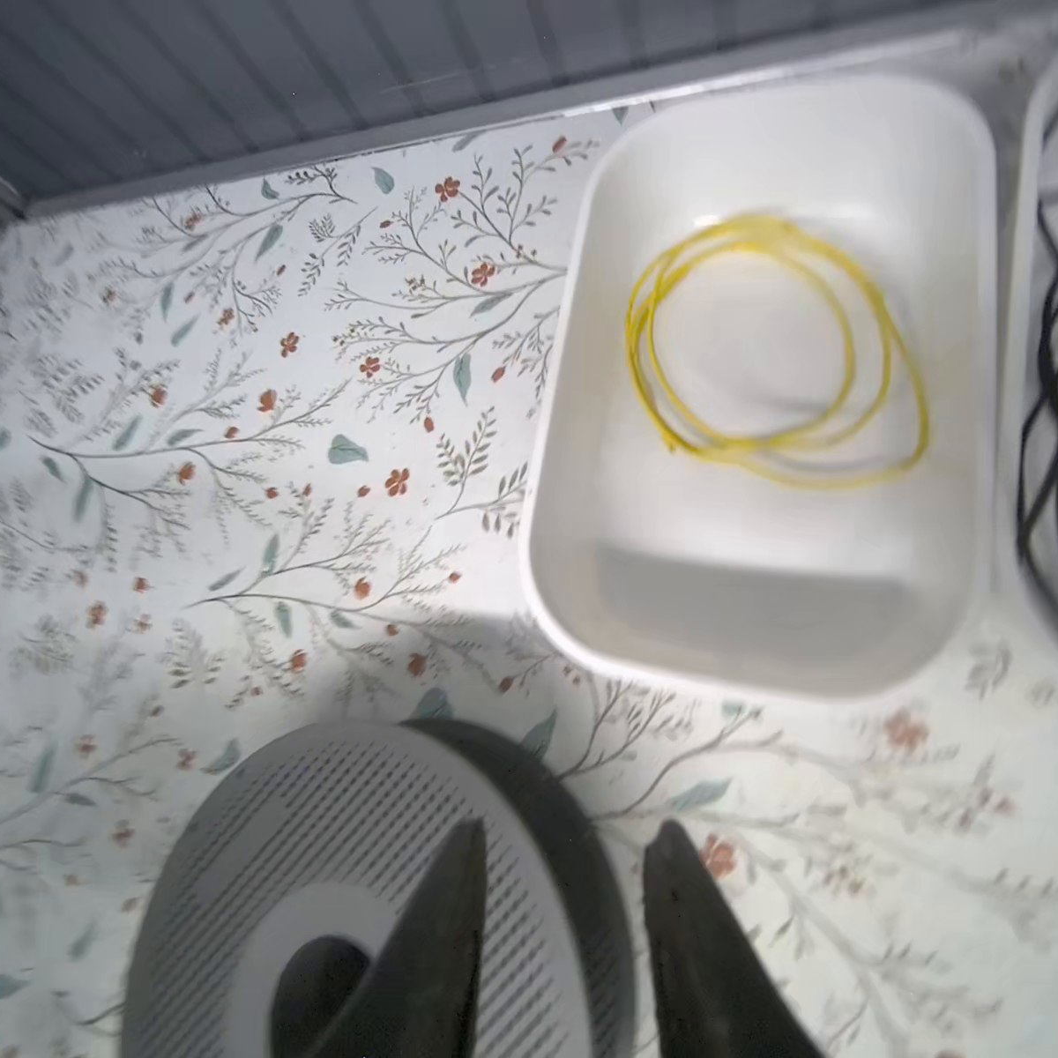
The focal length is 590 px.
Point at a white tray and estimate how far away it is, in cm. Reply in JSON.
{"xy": [559, 512], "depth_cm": 25.9}
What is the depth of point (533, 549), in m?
0.239
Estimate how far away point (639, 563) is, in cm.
28.5
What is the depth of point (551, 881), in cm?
20.2
